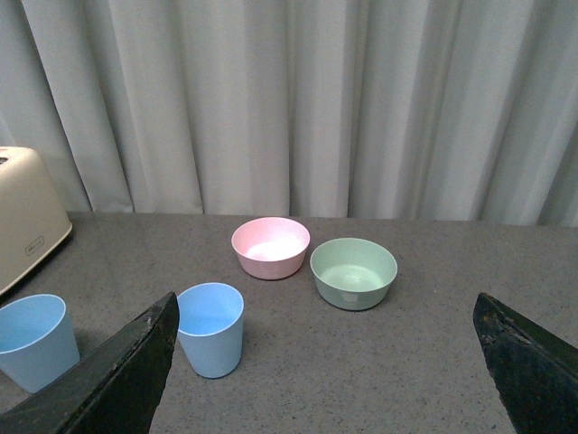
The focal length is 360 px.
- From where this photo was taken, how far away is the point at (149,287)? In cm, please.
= 52.4
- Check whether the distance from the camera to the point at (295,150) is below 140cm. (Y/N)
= Y.
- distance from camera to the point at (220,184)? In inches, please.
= 26.7
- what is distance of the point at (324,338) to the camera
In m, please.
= 0.441
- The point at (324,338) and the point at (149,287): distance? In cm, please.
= 26.6
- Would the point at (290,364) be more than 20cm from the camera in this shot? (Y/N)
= Y.
